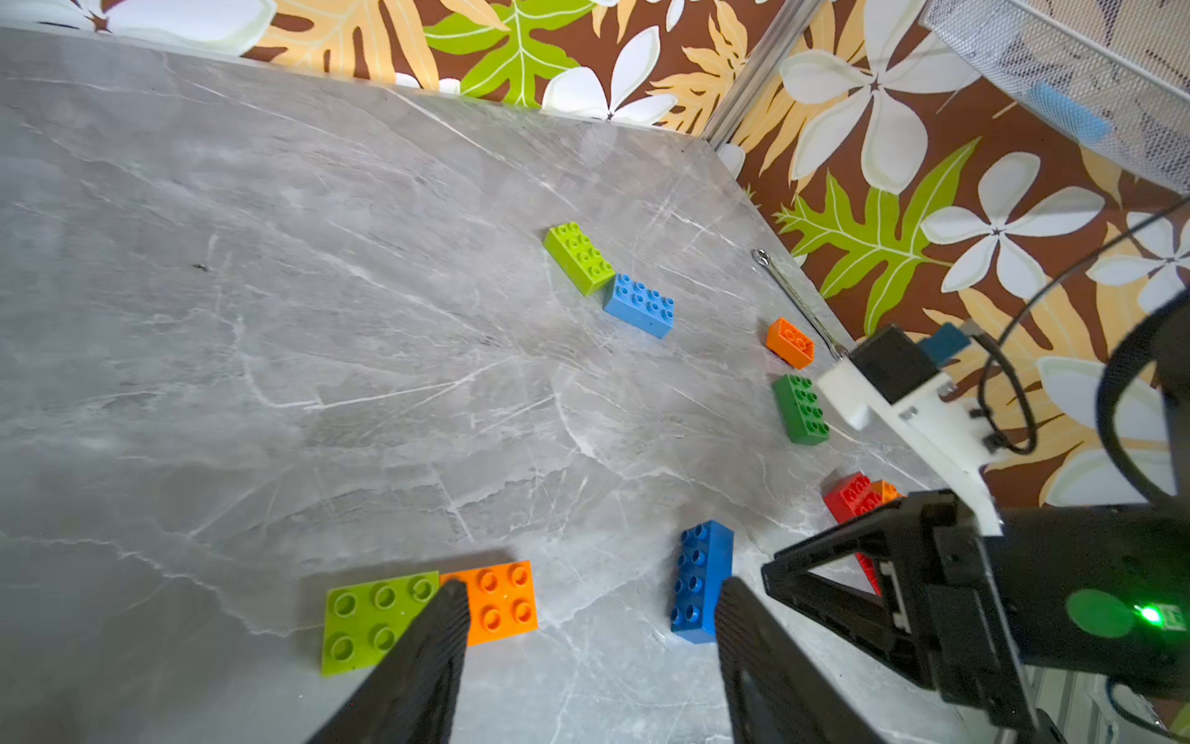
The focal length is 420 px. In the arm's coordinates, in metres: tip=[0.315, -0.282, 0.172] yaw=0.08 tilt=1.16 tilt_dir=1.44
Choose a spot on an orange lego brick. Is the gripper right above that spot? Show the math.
Orange lego brick: at (502, 600)
Going straight down, the gripper lands at: (455, 659)
Offset right in the image ≈ 0.015 m
Offset up in the image ≈ 0.023 m
Image right, in the arm's axes = (cos(yaw), sin(yaw)) = (cos(0.08), sin(0.08)) = (0.997, 0.080)
Image up, in the arm's axes = (-sin(yaw), cos(yaw)) = (-0.080, 0.997)
Move = offset right × image right + offset up × image up = 0.015 × (0.997, 0.080) + 0.023 × (-0.080, 0.997) = (0.013, 0.024) m
New position = tip + move = (0.315, -0.282) + (0.013, 0.024) = (0.328, -0.258) m
Length of the move = √(0.013² + 0.024²) = 0.027 m
Lined up (within 0.02 m)? 0.027 ≥ 0.02, so no
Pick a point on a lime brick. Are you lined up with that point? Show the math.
Lime brick: at (572, 249)
Going straight down, the gripper lands at: (455, 659)
Offset right in the image ≈ 0.042 m
Offset up in the image ≈ 0.286 m
Image right, in the arm's axes = (cos(yaw), sin(yaw)) = (cos(0.08), sin(0.08)) = (0.997, 0.080)
Image up, in the arm's axes = (-sin(yaw), cos(yaw)) = (-0.080, 0.997)
Move = offset right × image right + offset up × image up = 0.042 × (0.997, 0.080) + 0.286 × (-0.080, 0.997) = (0.019, 0.289) m
New position = tip + move = (0.315, -0.282) + (0.019, 0.289) = (0.334, 0.007) m
Length of the move = √(0.019² + 0.289²) = 0.290 m
Lined up (within 0.02 m)? 0.290 ≥ 0.02, so no
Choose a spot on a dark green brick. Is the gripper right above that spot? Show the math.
Dark green brick: at (807, 429)
Going straight down, the gripper lands at: (455, 659)
Offset right in the image ≈ 0.292 m
Offset up in the image ≈ 0.177 m
Image right, in the arm's axes = (cos(yaw), sin(yaw)) = (cos(0.08), sin(0.08)) = (0.997, 0.080)
Image up, in the arm's axes = (-sin(yaw), cos(yaw)) = (-0.080, 0.997)
Move = offset right × image right + offset up × image up = 0.292 × (0.997, 0.080) + 0.177 × (-0.080, 0.997) = (0.277, 0.200) m
New position = tip + move = (0.315, -0.282) + (0.277, 0.200) = (0.592, -0.082) m
Length of the move = √(0.277² + 0.200²) = 0.342 m
Lined up (within 0.02 m)? 0.342 ≥ 0.02, so no
